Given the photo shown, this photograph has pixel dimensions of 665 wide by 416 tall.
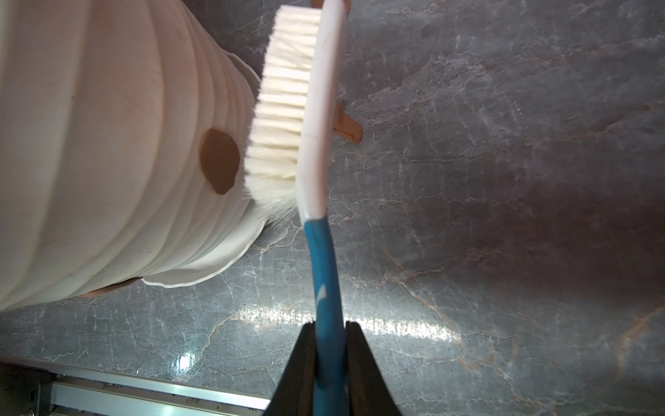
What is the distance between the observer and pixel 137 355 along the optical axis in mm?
237

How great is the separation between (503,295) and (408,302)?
7.0 centimetres

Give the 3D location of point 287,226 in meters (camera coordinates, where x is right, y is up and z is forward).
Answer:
(-0.038, -0.018, 0.216)

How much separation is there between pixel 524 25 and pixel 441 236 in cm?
17.5

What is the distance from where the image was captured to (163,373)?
230 mm

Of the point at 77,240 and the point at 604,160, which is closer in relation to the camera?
the point at 77,240

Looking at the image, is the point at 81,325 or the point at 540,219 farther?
the point at 81,325

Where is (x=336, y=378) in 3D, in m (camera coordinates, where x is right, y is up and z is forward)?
(0.002, -0.050, 0.071)

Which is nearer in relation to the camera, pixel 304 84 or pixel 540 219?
pixel 304 84

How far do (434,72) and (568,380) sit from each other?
9.45 inches

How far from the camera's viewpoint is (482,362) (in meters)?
0.178

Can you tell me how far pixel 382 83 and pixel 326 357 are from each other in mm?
207

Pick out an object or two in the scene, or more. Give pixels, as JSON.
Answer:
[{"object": "white brush", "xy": [316, 108]}]

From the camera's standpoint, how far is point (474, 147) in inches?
7.51

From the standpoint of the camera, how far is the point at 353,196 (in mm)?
207

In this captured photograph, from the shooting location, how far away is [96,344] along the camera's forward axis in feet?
0.813

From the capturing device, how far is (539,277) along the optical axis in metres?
0.175

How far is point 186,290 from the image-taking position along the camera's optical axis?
0.232 m
